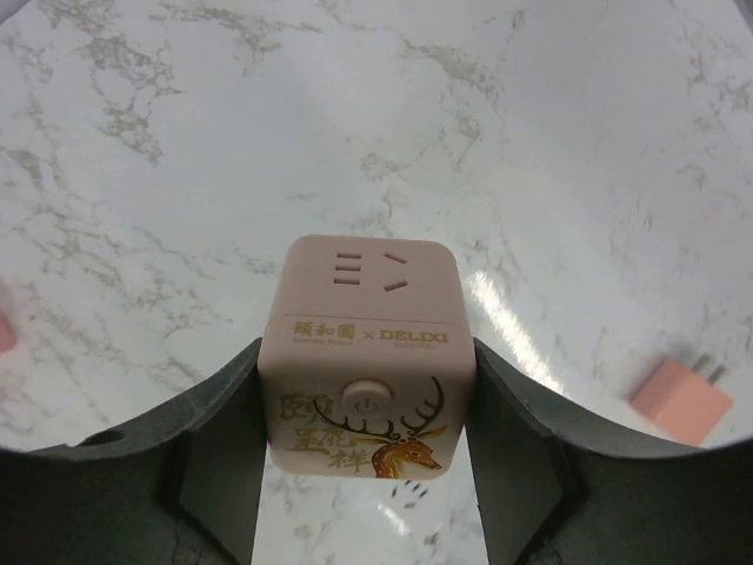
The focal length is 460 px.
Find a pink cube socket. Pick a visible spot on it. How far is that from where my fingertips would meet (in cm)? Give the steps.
Where the fingertips would meet: at (368, 347), depth ≈ 14.9 cm
Pink cube socket: at (371, 341), depth ≈ 11.5 cm
Ahead = object depth − fingertip depth = 11.5 − 14.9 = -3.4 cm
Right of the fingertips ≈ 0.1 cm
Down from the fingertips ≈ -0.6 cm
Straight-line distance = √(ahead² + right² + down²) = √((-3.4)² + 0.1² + (-0.6)²) = 3.5 cm
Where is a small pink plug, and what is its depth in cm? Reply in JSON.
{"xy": [681, 399], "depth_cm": 28.8}
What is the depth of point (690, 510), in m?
0.046
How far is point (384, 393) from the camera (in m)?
0.114
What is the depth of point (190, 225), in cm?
32.3
